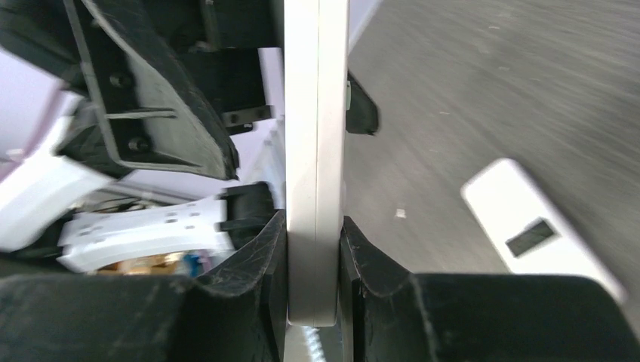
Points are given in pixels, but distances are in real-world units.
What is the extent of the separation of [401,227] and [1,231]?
42.9 cm

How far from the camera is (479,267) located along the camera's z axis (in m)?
0.302

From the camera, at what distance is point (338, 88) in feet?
0.339

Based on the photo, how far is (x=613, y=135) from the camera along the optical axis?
24.5 cm

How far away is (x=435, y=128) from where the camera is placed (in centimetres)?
38.5

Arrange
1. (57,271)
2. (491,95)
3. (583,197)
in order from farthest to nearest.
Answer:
(57,271), (491,95), (583,197)

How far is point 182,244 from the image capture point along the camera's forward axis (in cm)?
41.7

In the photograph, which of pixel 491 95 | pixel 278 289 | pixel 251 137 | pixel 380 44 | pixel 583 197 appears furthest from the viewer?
pixel 251 137

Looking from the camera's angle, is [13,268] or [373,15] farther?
[373,15]

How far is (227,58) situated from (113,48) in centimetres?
5.9

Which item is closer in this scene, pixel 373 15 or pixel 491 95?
pixel 491 95

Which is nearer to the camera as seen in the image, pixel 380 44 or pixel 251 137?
pixel 380 44

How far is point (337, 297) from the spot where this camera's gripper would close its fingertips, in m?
0.040

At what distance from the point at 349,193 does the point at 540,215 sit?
0.263 meters

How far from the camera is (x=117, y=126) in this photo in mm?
150

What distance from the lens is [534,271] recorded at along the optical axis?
25.8cm

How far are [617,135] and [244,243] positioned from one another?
1.258ft

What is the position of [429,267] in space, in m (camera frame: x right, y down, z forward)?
(0.114, 0.090, 0.344)

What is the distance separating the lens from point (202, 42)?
184mm

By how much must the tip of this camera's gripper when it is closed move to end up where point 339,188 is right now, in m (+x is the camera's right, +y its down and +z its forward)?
(0.009, -0.015, -0.039)

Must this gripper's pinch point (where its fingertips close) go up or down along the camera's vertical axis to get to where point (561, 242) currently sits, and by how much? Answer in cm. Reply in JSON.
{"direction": "down", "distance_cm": 2.8}

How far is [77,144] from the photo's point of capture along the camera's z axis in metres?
0.271

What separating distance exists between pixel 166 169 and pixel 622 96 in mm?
321

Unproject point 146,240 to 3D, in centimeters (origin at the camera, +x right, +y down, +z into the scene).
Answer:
(-21.8, 7.2, 40.1)

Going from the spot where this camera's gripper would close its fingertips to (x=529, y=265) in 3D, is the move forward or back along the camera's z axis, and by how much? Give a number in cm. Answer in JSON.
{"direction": "forward", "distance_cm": 10.3}

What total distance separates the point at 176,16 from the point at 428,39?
1.150 ft

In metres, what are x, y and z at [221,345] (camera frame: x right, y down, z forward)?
(-0.016, 0.027, 0.053)
